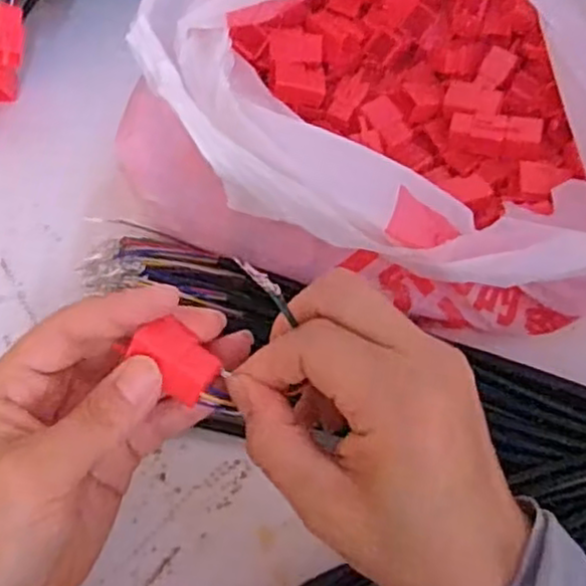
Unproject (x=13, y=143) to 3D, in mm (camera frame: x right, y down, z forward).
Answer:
(-164, -88, 412)

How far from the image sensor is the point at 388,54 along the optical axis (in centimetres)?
40.9

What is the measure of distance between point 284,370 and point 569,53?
250mm

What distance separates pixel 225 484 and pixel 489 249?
0.157 meters

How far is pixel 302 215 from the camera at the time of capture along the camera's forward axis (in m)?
0.312

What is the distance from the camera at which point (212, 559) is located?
0.316m

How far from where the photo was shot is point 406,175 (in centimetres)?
32.2

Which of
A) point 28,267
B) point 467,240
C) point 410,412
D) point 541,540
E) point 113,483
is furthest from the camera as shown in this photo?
point 28,267

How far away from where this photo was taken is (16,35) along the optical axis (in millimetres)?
388

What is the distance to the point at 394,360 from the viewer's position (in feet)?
0.733

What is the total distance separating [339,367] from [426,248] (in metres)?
0.107

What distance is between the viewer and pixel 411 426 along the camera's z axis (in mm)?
219

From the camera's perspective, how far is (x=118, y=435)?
251mm

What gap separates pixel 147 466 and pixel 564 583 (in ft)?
0.587

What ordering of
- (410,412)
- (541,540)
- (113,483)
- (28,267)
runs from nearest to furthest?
(410,412), (541,540), (113,483), (28,267)

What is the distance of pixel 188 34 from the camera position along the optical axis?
33.7 cm

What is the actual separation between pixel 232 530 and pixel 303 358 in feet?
0.393

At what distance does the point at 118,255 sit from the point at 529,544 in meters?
0.220

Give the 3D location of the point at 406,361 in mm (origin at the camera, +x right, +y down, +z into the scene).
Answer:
(35, 21, 223)

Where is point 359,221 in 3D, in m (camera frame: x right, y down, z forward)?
(0.029, -0.032, 0.312)

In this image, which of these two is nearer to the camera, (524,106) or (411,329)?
(411,329)

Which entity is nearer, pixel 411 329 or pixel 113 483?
pixel 411 329
